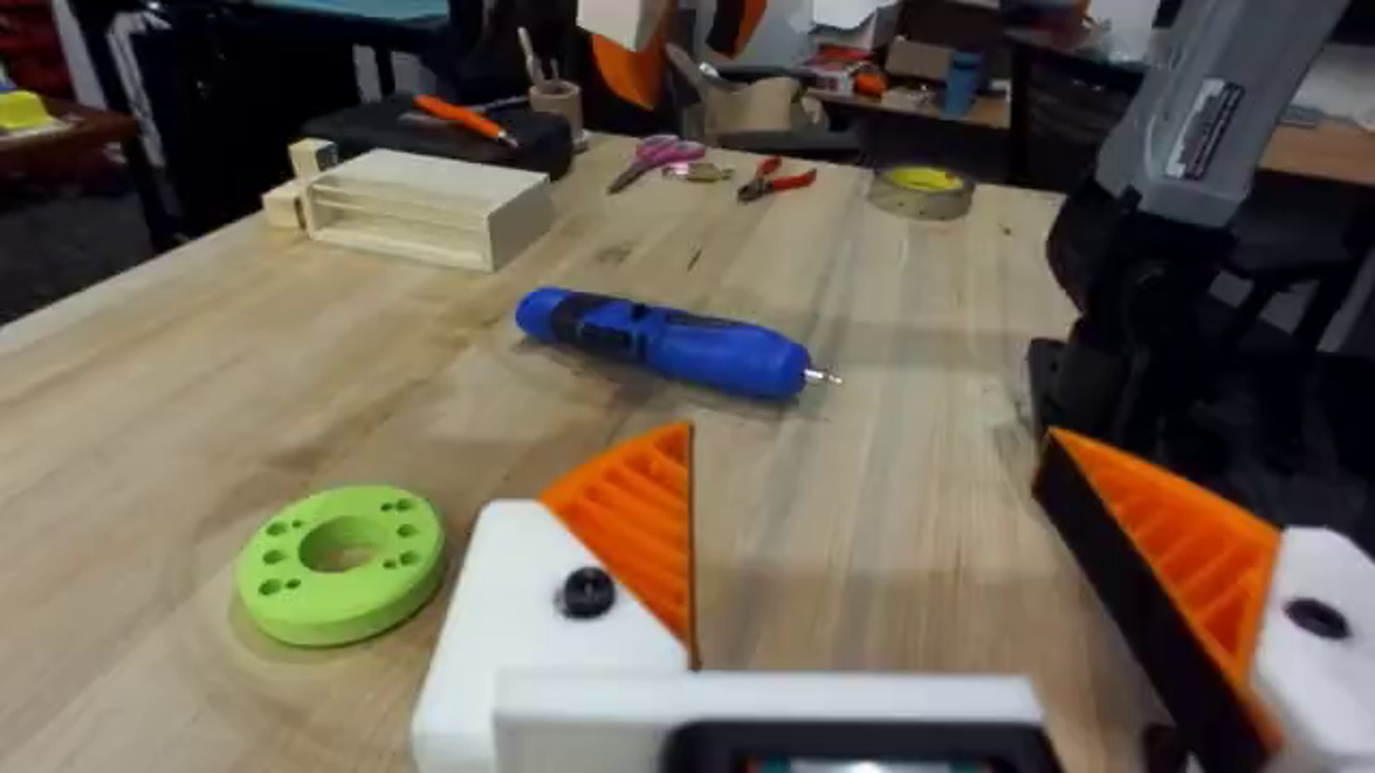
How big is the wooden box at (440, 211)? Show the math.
True size ≈ 20.9 cm
Edges: (306, 190), (548, 228)
Size in the image = sqrt((548 - 306)^2 + (228 - 190)^2) = 245 px
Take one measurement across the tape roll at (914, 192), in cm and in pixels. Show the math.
True size ≈ 10.3 cm
Edges: (872, 184), (972, 201)
Size in the image = sqrt((972 - 872)^2 + (201 - 184)^2) = 101 px
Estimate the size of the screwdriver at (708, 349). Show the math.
True size ≈ 22.4 cm
Edges: (522, 300), (837, 384)
Size in the image = sqrt((837 - 522)^2 + (384 - 300)^2) = 326 px
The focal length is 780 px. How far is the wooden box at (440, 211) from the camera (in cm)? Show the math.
Distance = focal length * true size / size in the image = 780 * 20.9 / 245 = 66.5 cm
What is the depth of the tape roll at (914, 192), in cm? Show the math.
Distance = focal length * true size / size in the image = 780 * 10.3 / 101 = 79.5 cm
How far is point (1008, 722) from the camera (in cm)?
9.8
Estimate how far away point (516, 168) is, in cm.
75.5
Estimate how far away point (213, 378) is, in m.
0.50
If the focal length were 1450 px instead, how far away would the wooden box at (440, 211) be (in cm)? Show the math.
Distance = focal length * true size / size in the image = 1450 * 20.9 / 245 = 123.7 cm
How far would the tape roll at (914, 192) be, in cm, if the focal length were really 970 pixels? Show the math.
Distance = focal length * true size / size in the image = 970 * 10.3 / 101 = 98.9 cm
